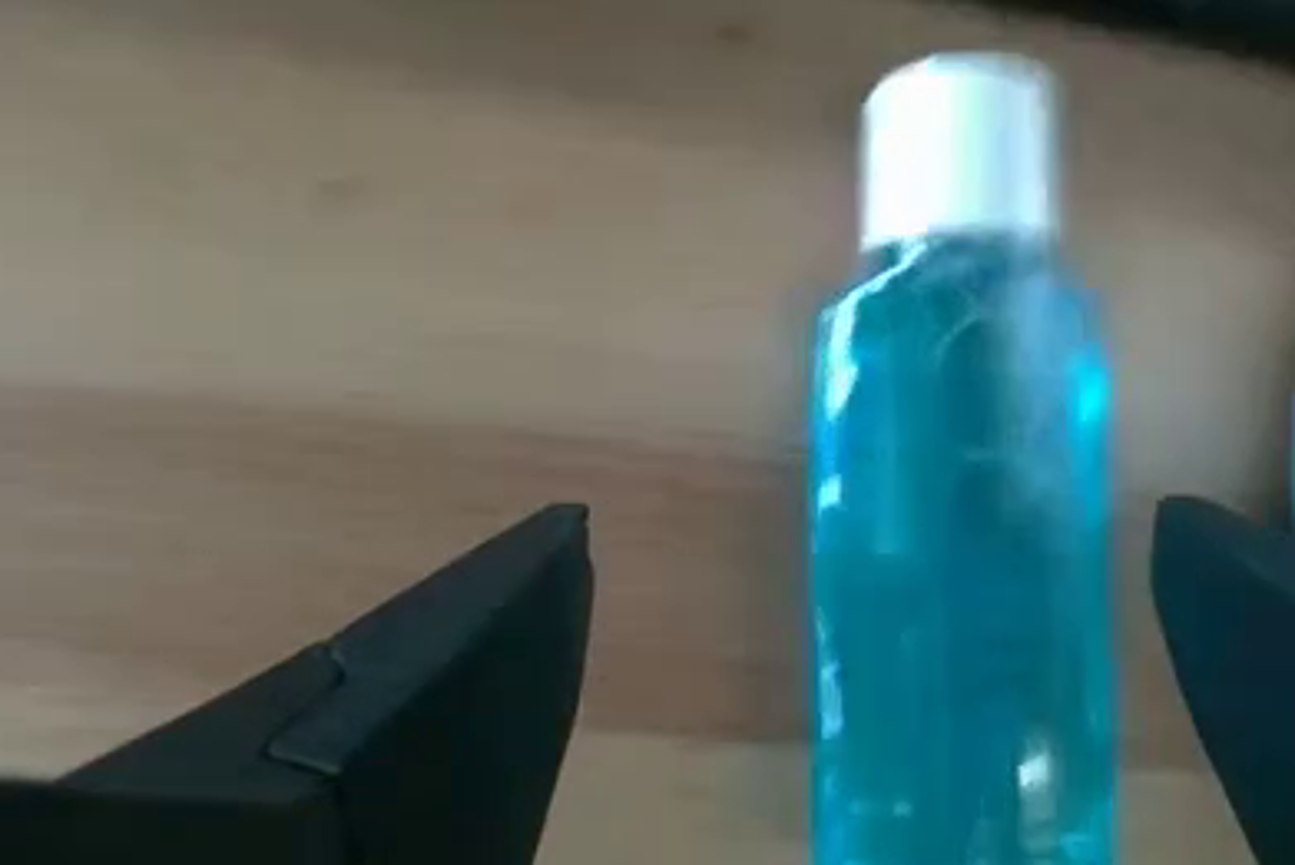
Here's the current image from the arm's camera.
the blue bottle at (962, 588) z-depth = 10.6 cm
the white cap at (962, 150) to the blue bottle at (962, 588) straight line = 4.4 cm
required jaw opening for the white cap at (962, 150) = 2.0 cm
